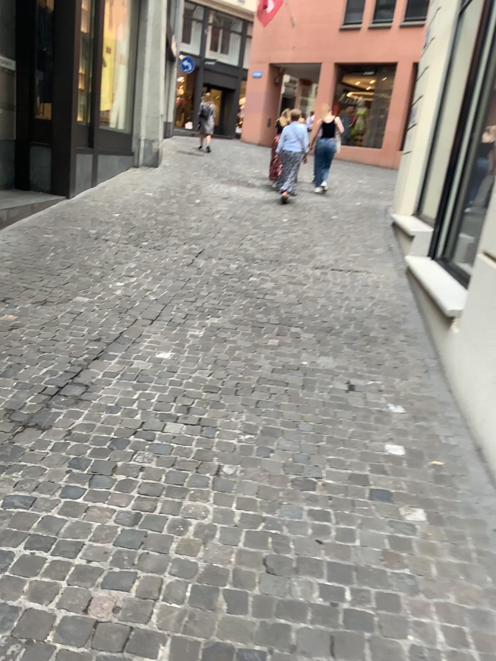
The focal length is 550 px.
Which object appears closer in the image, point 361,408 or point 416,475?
point 416,475

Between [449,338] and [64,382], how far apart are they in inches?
97.7

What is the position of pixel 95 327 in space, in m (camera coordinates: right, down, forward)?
(-1.07, 0.03, 3.88)

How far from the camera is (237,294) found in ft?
16.0

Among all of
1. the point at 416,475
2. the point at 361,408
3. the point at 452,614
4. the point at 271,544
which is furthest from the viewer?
the point at 361,408

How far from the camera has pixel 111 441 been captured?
2533mm

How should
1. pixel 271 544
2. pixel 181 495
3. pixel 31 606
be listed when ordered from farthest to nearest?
pixel 181 495
pixel 271 544
pixel 31 606

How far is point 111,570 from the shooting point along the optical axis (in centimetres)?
178

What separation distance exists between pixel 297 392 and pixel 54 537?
5.56ft

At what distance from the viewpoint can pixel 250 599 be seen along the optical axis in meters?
1.71

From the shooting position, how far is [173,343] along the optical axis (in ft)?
12.4

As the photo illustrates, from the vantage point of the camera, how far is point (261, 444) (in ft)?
8.70

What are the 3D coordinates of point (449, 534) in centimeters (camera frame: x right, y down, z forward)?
(79, 82, 213)

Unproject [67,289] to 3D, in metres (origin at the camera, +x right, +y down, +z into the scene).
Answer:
(-1.47, -0.28, 4.47)

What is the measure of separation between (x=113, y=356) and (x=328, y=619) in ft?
7.24

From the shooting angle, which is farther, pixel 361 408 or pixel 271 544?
pixel 361 408

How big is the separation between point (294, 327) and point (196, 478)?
212cm

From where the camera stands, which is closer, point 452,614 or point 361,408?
point 452,614

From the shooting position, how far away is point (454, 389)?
11.1 feet

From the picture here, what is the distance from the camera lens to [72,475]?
7.40ft

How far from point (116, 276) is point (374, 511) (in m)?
3.38

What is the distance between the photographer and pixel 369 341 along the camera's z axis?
4.19m

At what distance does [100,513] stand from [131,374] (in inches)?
50.7
